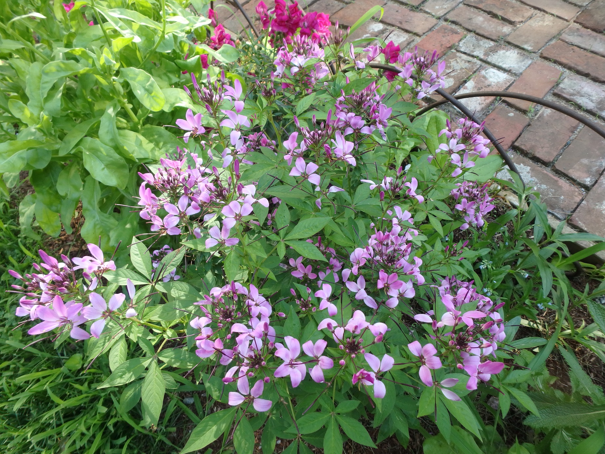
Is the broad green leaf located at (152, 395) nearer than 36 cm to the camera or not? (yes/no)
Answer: no
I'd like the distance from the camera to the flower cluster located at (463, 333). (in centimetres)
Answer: 45.4 cm
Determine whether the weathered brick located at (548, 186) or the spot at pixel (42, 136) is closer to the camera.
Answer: the spot at pixel (42, 136)
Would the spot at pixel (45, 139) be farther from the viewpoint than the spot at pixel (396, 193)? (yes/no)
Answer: yes
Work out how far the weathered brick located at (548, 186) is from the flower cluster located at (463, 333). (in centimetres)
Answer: 67.2 cm
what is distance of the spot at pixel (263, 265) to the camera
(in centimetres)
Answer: 55.7 cm
